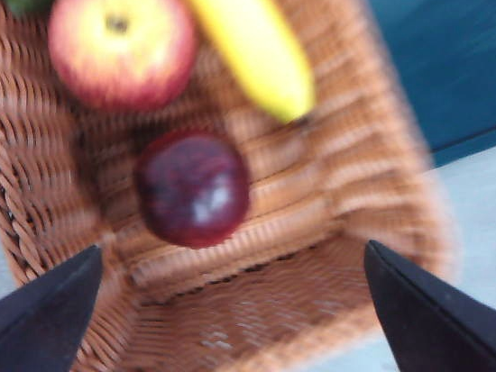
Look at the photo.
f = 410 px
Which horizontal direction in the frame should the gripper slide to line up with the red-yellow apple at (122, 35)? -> left
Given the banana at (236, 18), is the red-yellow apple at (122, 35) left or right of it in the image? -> left
